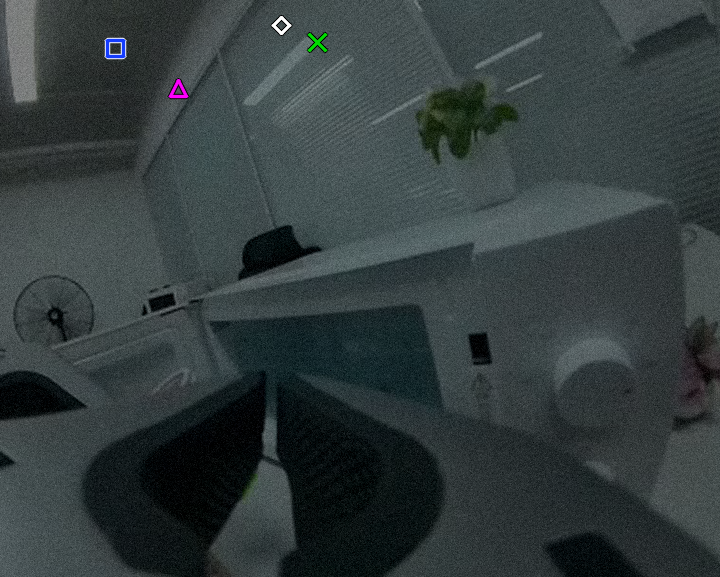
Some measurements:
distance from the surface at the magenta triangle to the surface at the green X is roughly 1.38m
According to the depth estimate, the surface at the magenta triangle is 1.52m from the camera.
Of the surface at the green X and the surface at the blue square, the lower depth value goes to the surface at the green X.
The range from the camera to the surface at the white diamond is 1.00m.
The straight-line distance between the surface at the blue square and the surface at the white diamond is 2.27m.
